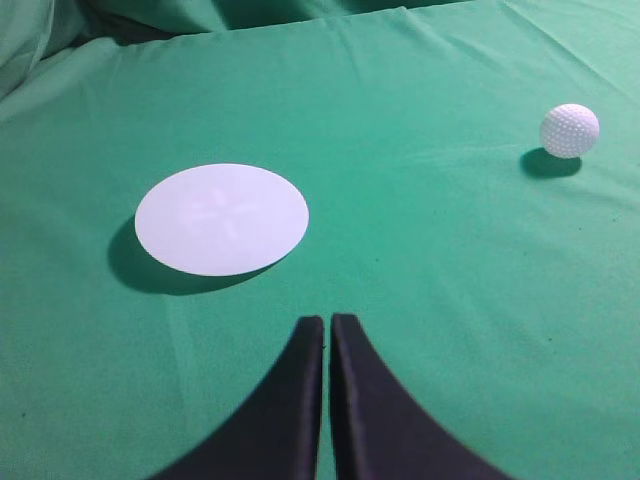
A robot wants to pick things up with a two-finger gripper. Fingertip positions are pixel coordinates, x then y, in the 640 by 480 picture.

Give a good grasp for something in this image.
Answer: [[509, 143], [619, 151]]

